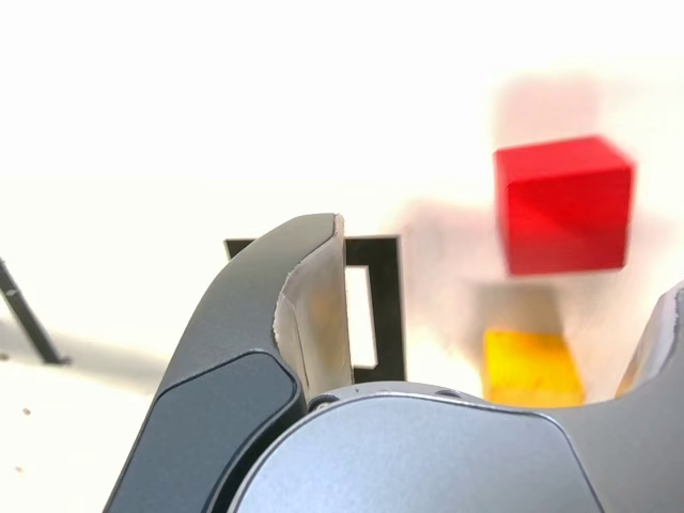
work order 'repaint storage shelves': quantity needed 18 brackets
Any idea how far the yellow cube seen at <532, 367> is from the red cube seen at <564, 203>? around 92 mm
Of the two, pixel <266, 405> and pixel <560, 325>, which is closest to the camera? pixel <266, 405>
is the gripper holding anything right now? no, nothing
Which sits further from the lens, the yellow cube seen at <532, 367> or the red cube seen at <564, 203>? the yellow cube
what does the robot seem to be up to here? it looks like it's moving in to pick up or sort colored blocks.
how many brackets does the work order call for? the work order calls for 18 brackets.
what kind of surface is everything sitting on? a bright white surface
